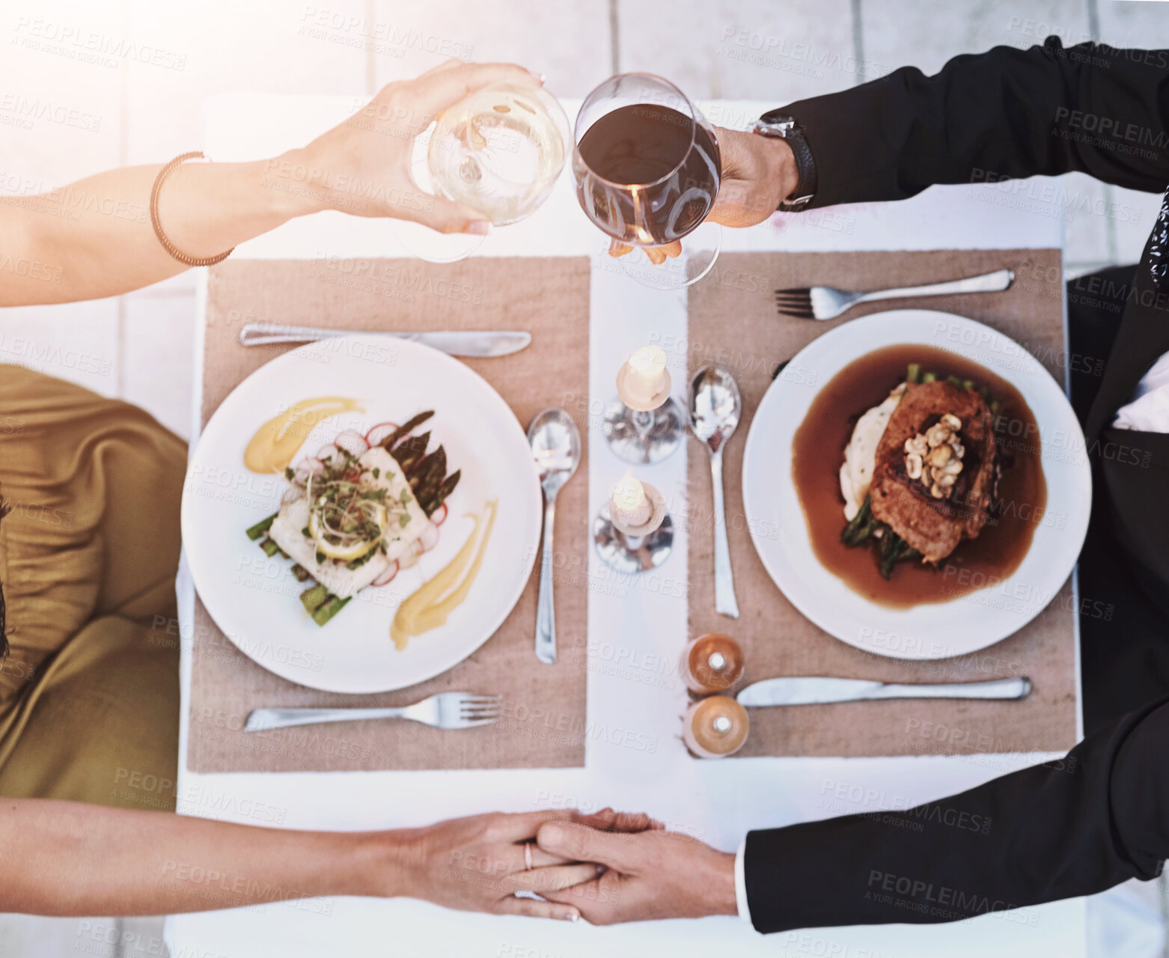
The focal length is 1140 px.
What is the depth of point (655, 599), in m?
0.90
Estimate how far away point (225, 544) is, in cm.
87.6
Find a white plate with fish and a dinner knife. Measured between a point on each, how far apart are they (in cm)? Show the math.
White plate with fish: pixel (361, 515), depth ≈ 86.0 cm
Dinner knife: pixel (871, 690), depth ≈ 88.7 cm
Gap across the image ≈ 41.5 cm
Depth gap = 88.7 - 86.0 = 2.7 cm
Total distance = sqrt(gap across the image^2 + depth gap^2) = sqrt(41.5^2 + 2.7^2) = 41.6 cm
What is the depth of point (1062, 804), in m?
0.84
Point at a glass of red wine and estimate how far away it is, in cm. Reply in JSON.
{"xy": [650, 174], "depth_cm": 77.7}
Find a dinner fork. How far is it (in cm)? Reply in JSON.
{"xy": [416, 712], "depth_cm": 88.6}
